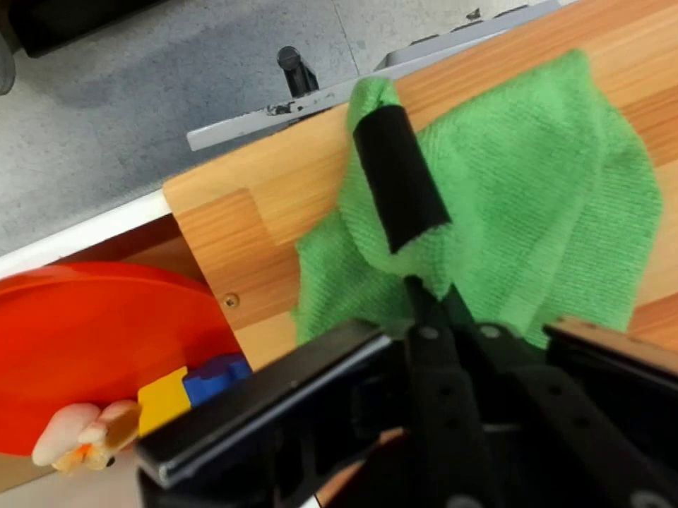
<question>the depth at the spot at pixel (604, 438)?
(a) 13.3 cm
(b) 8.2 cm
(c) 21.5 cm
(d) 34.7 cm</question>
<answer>b</answer>
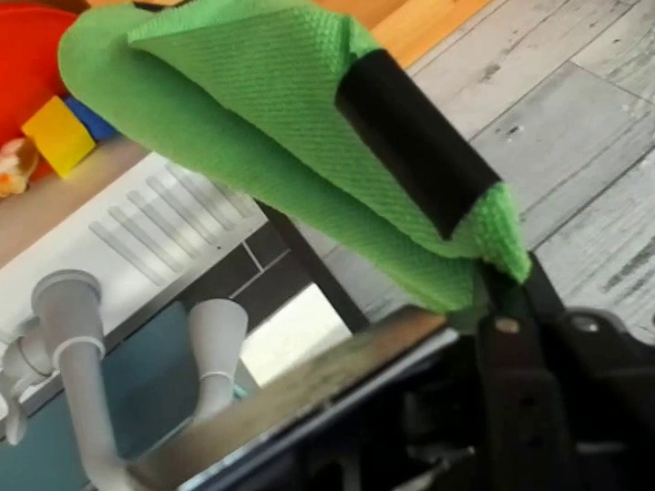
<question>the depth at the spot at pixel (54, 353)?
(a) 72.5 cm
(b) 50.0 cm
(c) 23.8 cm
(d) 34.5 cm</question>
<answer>b</answer>
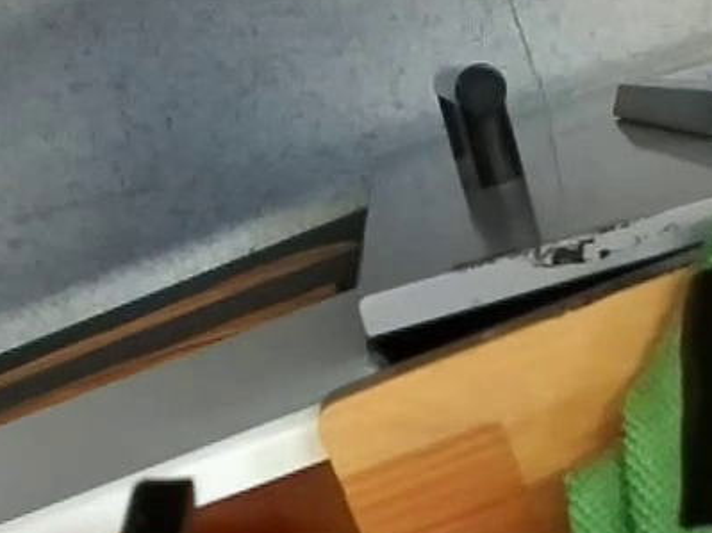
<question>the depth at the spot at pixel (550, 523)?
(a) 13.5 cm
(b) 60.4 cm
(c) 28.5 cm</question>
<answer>c</answer>
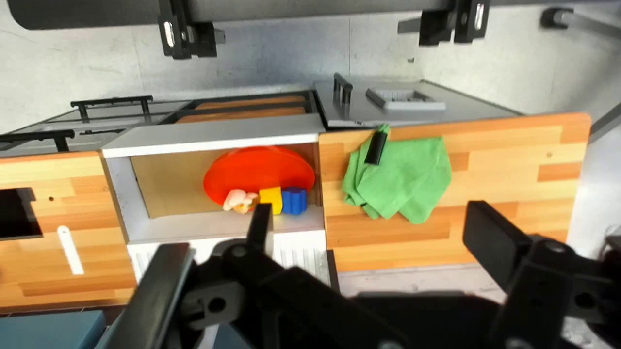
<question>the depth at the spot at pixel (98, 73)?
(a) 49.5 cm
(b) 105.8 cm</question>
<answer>b</answer>
